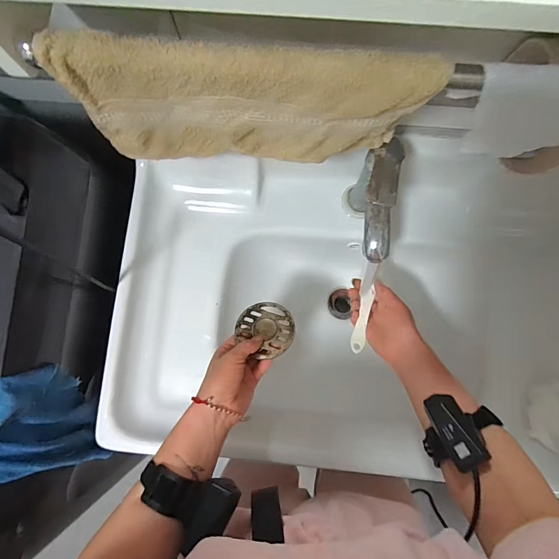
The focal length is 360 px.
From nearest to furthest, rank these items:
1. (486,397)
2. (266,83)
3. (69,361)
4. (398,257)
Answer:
(266,83) → (69,361) → (486,397) → (398,257)

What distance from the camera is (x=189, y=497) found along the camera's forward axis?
1.196ft

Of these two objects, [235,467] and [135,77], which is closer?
[135,77]

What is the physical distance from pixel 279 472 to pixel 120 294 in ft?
1.813

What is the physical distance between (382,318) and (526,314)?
219 millimetres

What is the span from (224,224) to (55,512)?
1.725 feet

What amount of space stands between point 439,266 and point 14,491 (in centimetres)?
73.0

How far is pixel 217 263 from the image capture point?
0.626 m

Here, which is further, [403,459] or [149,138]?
[403,459]

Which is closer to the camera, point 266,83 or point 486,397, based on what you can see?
point 266,83

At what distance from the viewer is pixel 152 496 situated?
35.0 cm

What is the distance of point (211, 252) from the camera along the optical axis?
0.620 meters

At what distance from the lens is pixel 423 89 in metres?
0.287

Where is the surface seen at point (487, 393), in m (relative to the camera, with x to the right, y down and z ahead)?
(0.316, 0.174, 0.553)

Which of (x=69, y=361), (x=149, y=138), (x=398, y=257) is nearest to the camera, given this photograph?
(x=149, y=138)

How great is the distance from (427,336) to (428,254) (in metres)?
0.140

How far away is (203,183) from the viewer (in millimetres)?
614

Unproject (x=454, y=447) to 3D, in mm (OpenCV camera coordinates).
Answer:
(170, 163, 353)

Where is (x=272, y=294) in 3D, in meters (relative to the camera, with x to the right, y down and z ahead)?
(-0.012, 0.028, 0.673)

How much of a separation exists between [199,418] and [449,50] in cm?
47.8

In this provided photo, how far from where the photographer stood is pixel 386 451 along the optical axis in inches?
23.52

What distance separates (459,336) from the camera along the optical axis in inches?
23.17

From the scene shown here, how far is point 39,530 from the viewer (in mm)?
554
